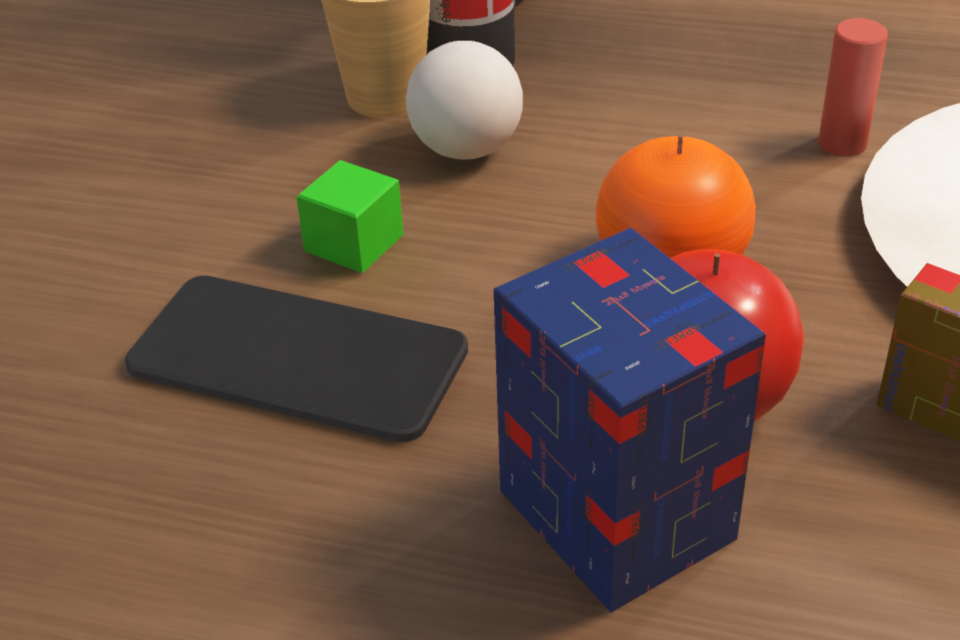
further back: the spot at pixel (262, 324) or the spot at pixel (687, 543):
The spot at pixel (262, 324).
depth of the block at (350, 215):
68.7 cm.
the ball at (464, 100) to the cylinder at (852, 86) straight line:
21.4 cm.
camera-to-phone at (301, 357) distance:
65.0 cm.
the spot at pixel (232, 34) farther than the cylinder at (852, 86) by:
16.3 cm.
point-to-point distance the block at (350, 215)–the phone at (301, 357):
8.2 cm.
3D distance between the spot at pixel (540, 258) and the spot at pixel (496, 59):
12.1 cm.
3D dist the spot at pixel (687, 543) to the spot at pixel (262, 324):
24.4 cm.
